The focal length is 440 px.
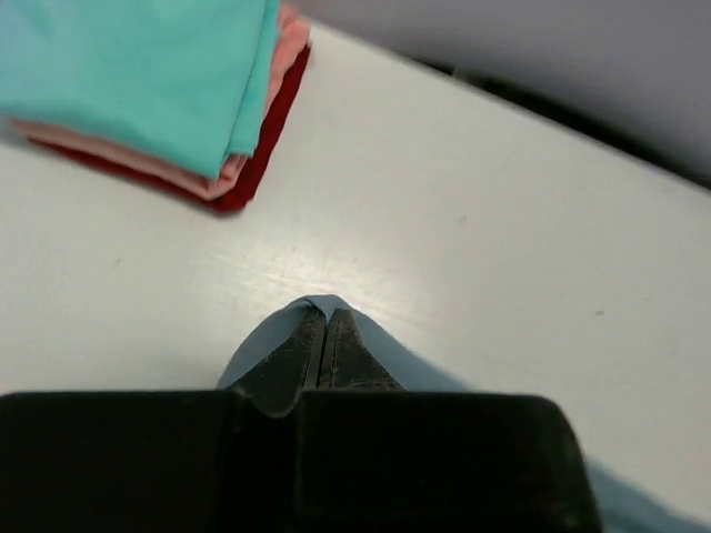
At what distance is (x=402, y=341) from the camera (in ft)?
1.578

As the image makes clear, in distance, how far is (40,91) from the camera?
0.363m

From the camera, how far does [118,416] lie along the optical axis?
0.034 meters

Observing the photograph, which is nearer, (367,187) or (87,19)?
(87,19)

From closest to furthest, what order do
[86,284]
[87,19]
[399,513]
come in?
1. [399,513]
2. [87,19]
3. [86,284]

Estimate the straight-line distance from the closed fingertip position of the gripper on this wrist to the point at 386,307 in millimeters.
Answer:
338

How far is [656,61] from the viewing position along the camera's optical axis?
46.4 centimetres

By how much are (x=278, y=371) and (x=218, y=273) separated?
1.265 feet

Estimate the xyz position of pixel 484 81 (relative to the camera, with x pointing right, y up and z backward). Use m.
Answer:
(0.182, 0.250, -0.572)

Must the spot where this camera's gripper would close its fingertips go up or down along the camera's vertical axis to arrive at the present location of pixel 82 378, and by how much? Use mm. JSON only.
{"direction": "down", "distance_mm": 87}

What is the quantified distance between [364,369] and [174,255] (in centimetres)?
40.4

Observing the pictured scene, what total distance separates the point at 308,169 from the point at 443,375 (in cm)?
27.6

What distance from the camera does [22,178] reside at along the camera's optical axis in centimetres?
43.5

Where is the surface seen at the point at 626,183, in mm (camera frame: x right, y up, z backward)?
(367, 114, -568)

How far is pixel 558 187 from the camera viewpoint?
54.8 centimetres

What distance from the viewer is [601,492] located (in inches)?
19.46

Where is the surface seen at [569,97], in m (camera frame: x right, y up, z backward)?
(0.286, 0.224, -0.556)

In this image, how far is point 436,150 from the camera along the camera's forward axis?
52.4 cm

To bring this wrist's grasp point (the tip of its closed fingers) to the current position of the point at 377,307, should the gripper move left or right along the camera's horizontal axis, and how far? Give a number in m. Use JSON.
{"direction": "right", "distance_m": 0.038}

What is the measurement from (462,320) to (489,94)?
0.293 metres

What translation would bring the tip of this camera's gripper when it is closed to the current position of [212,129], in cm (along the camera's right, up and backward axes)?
(-11.1, 13.9, -22.7)

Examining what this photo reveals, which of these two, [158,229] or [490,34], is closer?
[158,229]

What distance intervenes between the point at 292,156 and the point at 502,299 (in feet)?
0.963

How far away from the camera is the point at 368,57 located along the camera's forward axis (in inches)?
20.74

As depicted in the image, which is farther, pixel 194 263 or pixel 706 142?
pixel 706 142

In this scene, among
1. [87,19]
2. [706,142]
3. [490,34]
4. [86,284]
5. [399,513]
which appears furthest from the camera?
[706,142]

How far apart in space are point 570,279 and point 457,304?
154 mm
